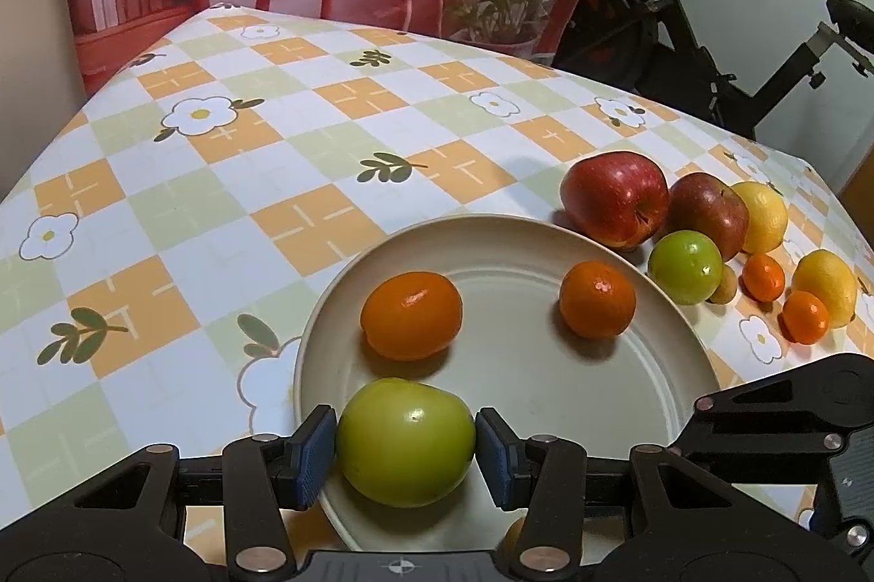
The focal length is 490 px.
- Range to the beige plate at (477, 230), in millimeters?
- 241 mm, roughly.
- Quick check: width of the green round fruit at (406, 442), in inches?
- About 1.7 in.
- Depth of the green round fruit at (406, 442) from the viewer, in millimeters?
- 139 mm from the camera.
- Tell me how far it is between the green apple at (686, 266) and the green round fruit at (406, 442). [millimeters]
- roughly 199 mm
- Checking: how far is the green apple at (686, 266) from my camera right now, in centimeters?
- Around 24.0 cm.
